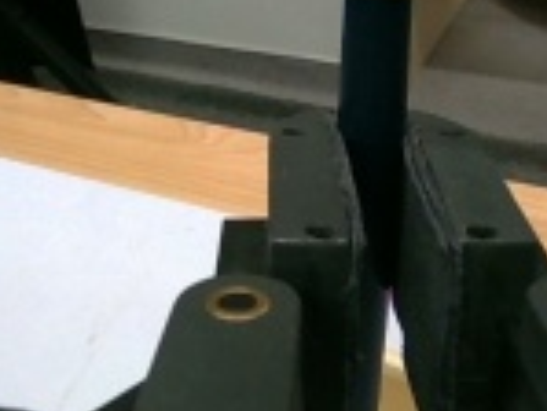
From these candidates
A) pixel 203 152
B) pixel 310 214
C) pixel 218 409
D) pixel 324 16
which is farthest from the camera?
pixel 324 16

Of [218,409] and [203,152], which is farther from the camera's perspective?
[203,152]

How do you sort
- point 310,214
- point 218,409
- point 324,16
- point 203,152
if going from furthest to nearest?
point 324,16 > point 203,152 > point 310,214 > point 218,409

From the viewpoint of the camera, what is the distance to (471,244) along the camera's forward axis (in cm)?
7.5

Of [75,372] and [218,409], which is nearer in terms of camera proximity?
[218,409]

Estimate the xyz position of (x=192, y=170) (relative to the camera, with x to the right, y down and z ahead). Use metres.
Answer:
(-0.049, -0.022, 0.488)

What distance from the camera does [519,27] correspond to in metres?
1.81

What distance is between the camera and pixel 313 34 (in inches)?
63.03

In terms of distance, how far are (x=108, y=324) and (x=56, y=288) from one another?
0.04 metres

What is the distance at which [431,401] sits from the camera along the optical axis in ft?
0.28

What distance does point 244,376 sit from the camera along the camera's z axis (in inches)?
2.43

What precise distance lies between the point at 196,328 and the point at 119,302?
324mm

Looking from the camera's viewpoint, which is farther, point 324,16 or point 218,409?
point 324,16

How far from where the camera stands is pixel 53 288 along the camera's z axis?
0.40m

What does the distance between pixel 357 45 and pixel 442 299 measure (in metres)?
0.03

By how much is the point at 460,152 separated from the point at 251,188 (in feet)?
1.23

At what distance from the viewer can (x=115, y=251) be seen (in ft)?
1.35

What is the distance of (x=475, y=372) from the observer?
0.08 metres

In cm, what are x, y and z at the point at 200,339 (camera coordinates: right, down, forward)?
(-0.6, 1.1, 6.6)

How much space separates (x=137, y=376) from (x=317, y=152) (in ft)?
0.89

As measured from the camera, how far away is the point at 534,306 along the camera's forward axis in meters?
0.07

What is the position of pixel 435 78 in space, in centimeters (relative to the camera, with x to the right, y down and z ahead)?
(34.8, -27.3, 169.2)
